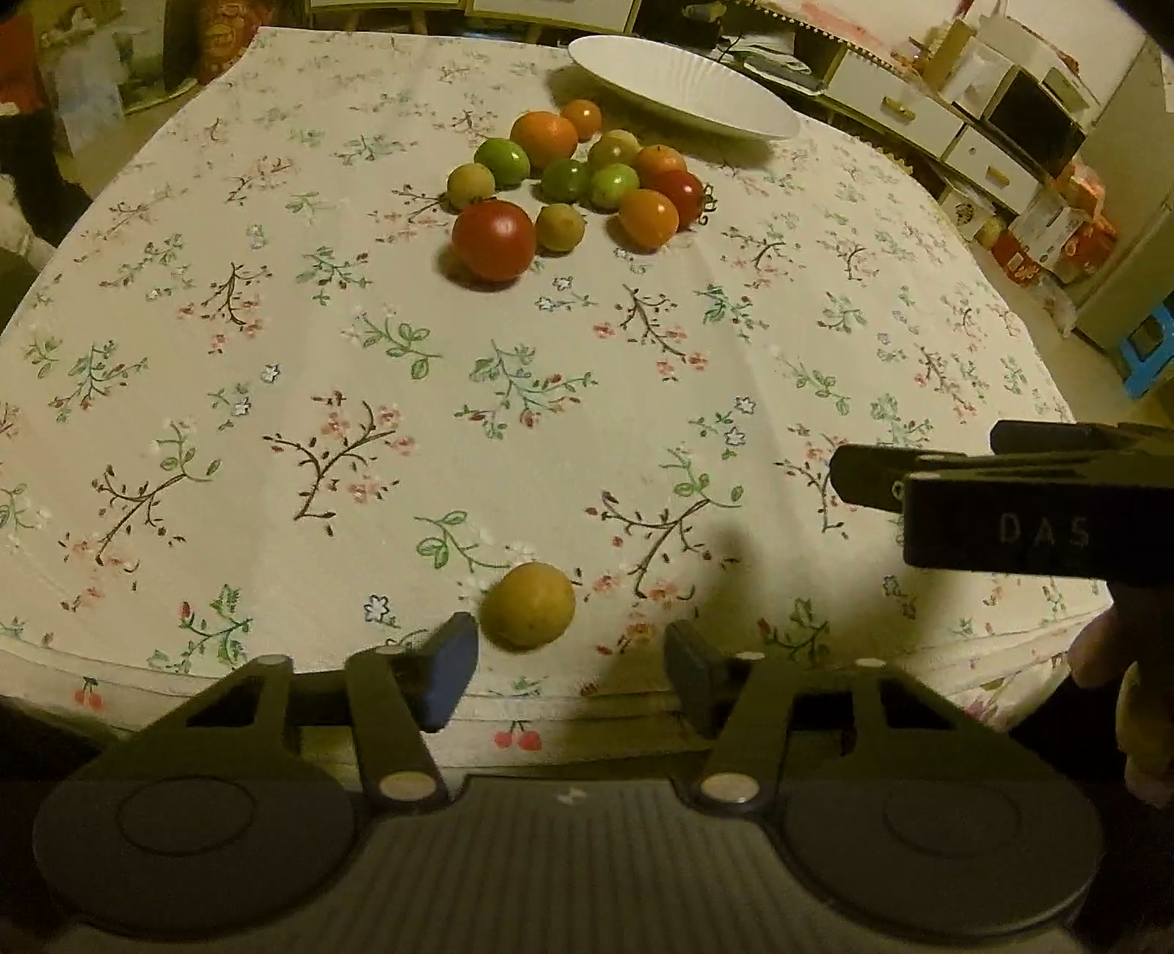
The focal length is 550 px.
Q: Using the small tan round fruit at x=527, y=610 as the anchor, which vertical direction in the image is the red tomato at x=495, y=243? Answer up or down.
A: up
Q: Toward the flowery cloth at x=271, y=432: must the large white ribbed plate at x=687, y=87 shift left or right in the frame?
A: left
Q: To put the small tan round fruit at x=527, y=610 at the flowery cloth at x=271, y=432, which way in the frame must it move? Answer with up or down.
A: up
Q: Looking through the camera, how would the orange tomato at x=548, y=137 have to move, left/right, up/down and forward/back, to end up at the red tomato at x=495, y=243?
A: left by 2.0 cm; down by 9.9 cm; back by 4.8 cm
